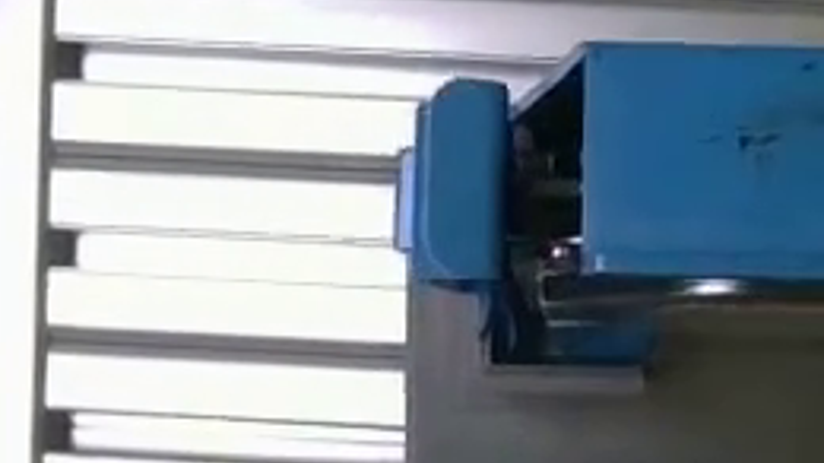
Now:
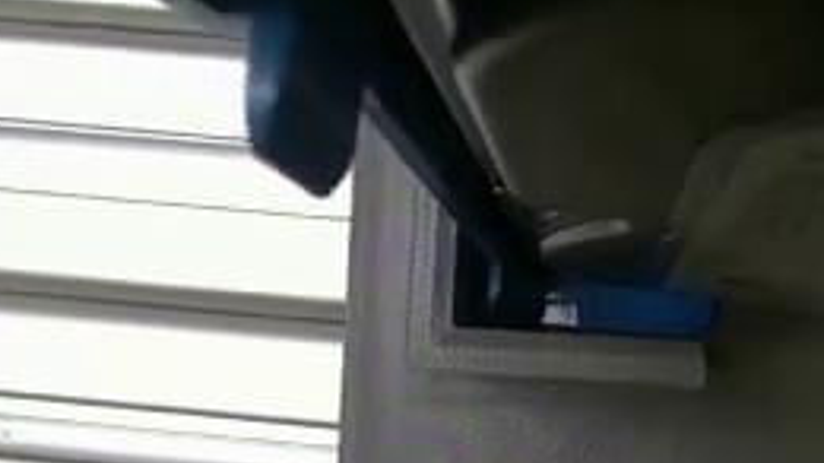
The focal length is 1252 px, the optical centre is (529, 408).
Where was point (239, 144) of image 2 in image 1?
[325, 238]
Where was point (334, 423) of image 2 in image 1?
[398, 425]
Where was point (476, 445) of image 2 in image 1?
[497, 436]
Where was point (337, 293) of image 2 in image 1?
[397, 337]
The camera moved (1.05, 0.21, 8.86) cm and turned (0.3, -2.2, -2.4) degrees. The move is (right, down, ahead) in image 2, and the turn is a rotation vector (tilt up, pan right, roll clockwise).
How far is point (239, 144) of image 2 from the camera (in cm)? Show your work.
In image 1: (325, 238)
Lens distortion: small
With the camera's turn undone = (325, 238) rotated by (-0.3, 2.2, 2.4) degrees = (381, 238)
Parallax in x = 381 - 239 = 142 px
Pixels from centre = 381 - 529 = -148 px
Depth = (focal length × move right - pixels from centre × move ahead) / parallax = (1252 × 1.05 - (-148) × 8.86) / 142 = (1314.6 - (-1311.28)) / 142 = 2625.88 / 142 = 18.5 cm
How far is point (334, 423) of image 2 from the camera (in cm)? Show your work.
In image 1: (398, 425)
Lens distortion: small
With the camera's turn undone = (398, 425) rotated by (-0.3, 2.2, 2.4) degrees = (446, 427)
Parallax in x = 446 - 334 = 112 px
Pixels from centre = 446 - 529 = -83 px
Depth = (focal length × move right - pixels from centre × move ahead) / parallax = (1252 × 1.05 - (-83) × 8.86) / 112 = (1314.6 - (-735.38)) / 112 = 2049.98 / 112 = 18.3 cm
